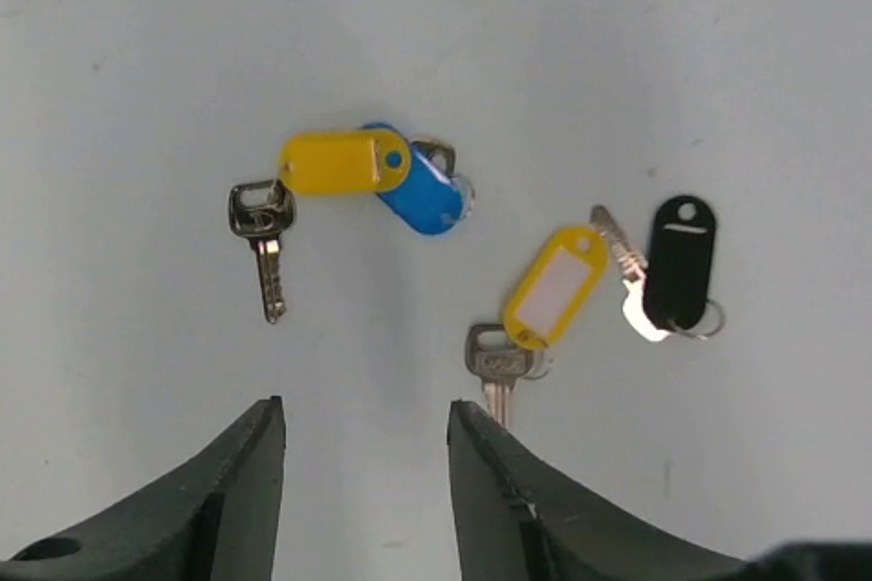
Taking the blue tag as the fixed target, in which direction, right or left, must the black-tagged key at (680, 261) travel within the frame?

Left

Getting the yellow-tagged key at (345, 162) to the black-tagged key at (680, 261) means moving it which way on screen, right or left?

Right

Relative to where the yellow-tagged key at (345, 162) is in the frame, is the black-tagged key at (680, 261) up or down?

Down

